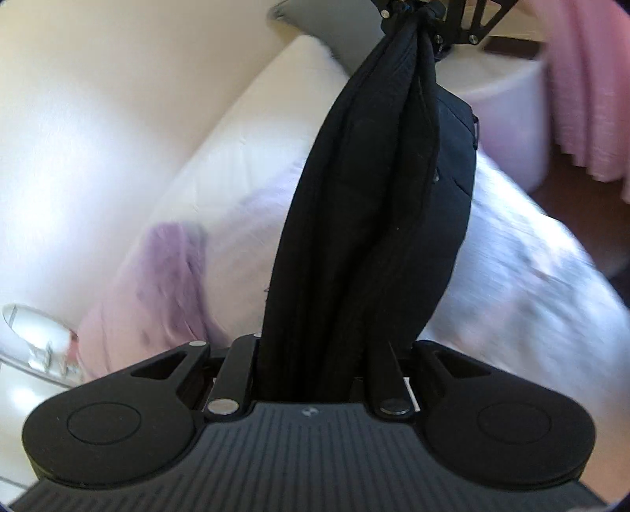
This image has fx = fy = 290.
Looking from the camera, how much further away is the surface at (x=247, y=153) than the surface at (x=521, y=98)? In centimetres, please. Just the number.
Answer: 25.5
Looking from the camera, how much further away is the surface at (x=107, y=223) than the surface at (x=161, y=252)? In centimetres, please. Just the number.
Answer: 18.5
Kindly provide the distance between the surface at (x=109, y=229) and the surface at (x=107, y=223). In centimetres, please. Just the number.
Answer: 2.3
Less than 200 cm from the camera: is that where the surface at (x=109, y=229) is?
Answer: Yes
